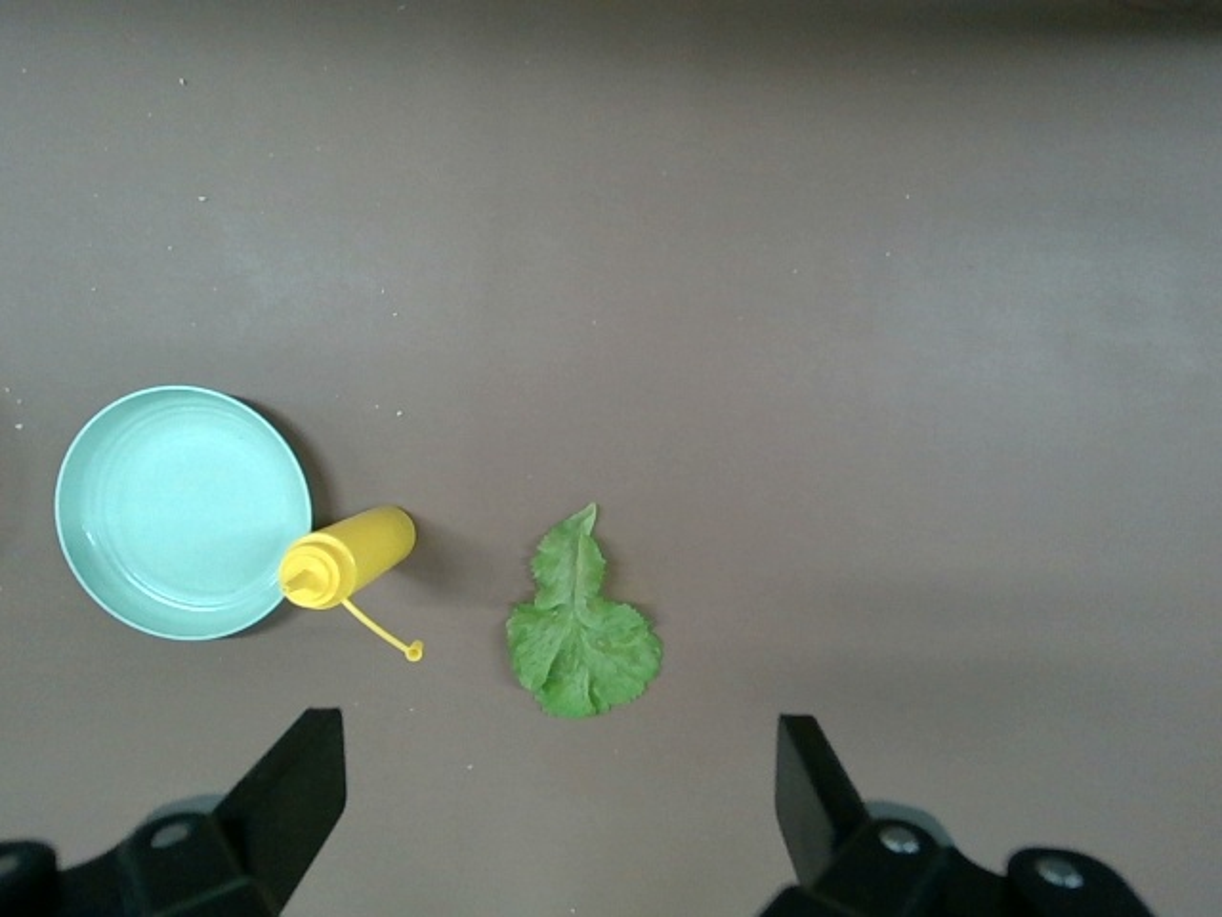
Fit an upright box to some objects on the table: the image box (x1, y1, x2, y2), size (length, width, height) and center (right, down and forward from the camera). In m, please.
1. yellow squeeze bottle: [279, 506, 424, 661]; [0.097, 0.045, 0.155]; [-0.149, 0.073, 0.515] m
2. green leaf: [506, 504, 663, 718]; [0.153, 0.108, 0.020]; [-0.030, 0.131, 0.586] m

